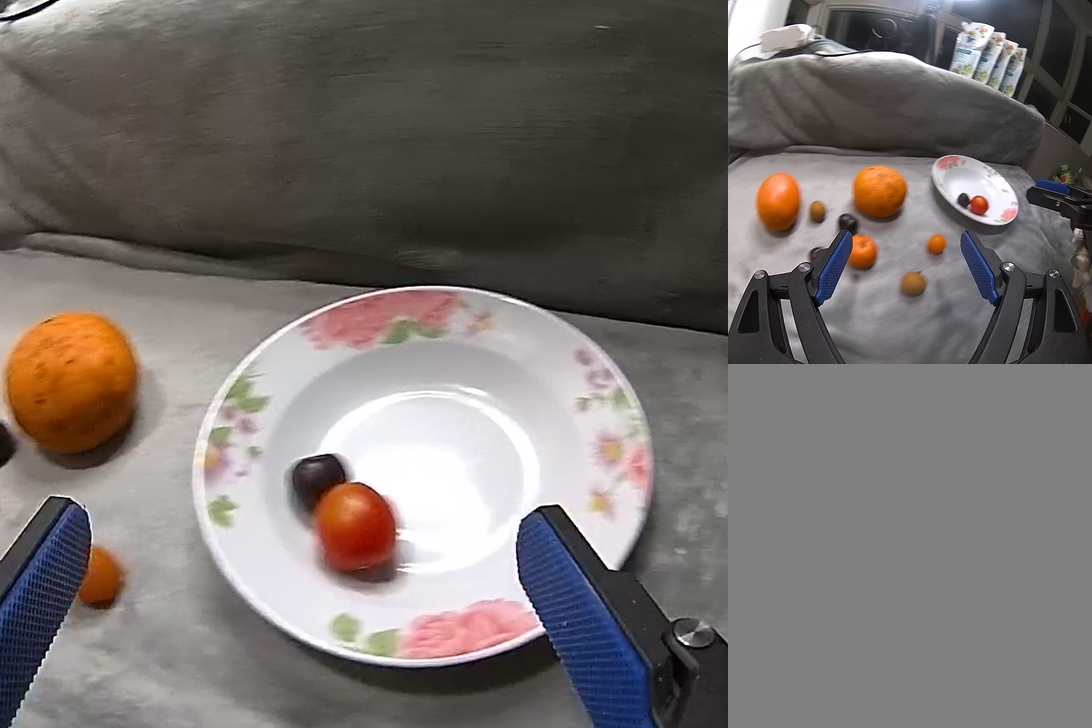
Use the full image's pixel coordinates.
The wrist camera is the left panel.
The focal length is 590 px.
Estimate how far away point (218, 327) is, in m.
0.336
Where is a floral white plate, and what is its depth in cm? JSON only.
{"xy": [612, 415], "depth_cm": 21.4}
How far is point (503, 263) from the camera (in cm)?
29.6
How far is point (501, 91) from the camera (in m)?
0.233
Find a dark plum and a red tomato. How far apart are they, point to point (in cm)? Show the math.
Dark plum: at (317, 479), depth ≈ 22.4 cm
Red tomato: at (356, 526), depth ≈ 19.8 cm
Gap across the image ≈ 1.7 cm
Depth gap = 22.4 − 19.8 = 2.6 cm
Straight-line distance = √(gap across the image² + depth gap²) = √(1.7² + 2.6²) = 3.1 cm
